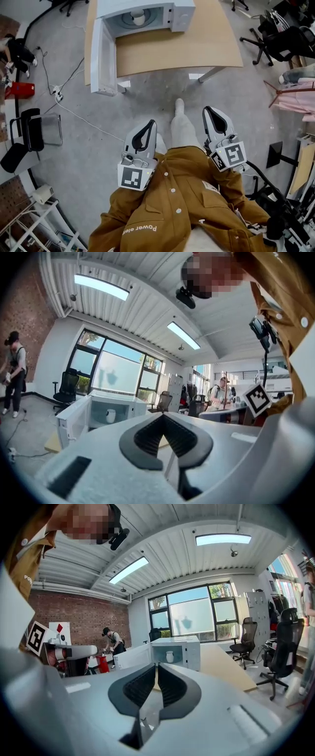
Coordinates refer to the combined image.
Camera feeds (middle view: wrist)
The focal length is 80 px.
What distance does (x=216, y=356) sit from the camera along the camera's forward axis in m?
2.356

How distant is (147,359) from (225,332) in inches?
115.52

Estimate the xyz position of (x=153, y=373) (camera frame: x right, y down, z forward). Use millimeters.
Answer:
(-171, -182, 3423)

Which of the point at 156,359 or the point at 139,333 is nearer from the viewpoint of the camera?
the point at 139,333

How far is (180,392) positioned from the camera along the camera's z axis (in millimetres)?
3346

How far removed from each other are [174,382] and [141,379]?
1367mm

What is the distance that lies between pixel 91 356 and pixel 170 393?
3.123 metres

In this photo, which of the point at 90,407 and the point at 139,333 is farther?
the point at 139,333

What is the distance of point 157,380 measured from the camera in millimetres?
3511

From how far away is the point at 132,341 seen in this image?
2.596 m

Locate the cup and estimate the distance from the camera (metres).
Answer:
(111, 415), 0.500 metres

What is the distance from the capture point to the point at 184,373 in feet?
13.770

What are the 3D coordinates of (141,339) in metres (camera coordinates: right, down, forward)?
(-0.595, -1.466, 2.695)

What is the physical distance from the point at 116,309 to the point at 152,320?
3.349 ft

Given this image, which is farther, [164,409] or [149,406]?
[149,406]

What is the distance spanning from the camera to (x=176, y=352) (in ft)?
10.594

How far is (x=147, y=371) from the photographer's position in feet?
10.661

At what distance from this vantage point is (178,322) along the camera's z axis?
1682 millimetres
